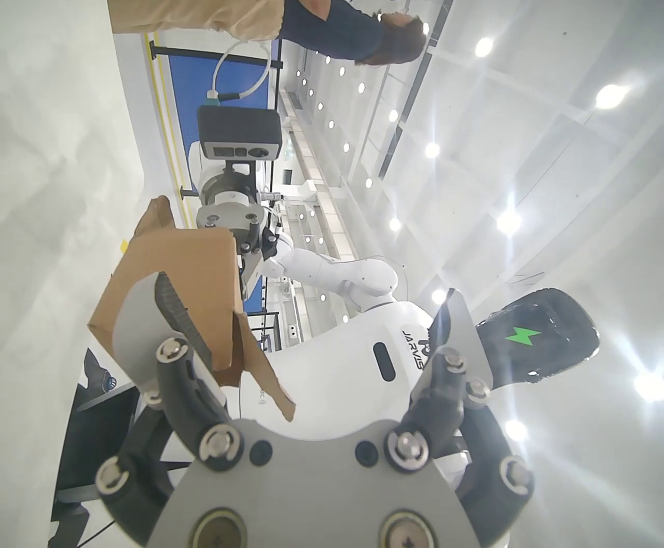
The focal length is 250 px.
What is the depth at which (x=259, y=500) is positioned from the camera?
1.90 inches

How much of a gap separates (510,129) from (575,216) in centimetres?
146.4

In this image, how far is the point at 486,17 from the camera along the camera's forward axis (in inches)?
122.43

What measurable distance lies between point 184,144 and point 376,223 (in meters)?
4.223

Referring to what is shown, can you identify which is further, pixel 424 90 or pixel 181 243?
pixel 424 90

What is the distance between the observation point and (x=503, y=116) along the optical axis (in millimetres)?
3334

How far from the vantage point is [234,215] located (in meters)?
0.260

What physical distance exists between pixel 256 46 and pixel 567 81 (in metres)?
3.624

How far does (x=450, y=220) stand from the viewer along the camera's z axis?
4270mm

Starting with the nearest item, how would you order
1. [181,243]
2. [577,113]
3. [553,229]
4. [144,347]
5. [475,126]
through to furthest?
[144,347]
[181,243]
[577,113]
[553,229]
[475,126]

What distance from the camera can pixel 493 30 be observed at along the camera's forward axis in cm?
310.7

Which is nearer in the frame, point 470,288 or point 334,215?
point 470,288

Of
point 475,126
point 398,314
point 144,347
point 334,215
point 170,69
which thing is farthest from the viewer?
point 334,215

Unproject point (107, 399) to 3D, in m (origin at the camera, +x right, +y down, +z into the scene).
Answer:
(-0.513, 0.297, 0.575)

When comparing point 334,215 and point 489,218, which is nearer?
point 489,218

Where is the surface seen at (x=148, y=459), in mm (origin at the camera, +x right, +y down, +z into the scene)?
(-48, 51, 66)

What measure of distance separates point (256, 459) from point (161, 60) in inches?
127.90

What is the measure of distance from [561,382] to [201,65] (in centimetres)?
552.0

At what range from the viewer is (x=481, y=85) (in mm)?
3459

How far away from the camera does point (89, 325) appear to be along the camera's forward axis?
0.132 meters

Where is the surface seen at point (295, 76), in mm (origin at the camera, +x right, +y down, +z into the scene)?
(-606, -5623, 6672)

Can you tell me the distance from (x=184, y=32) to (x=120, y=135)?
2650mm

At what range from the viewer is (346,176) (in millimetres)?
6545
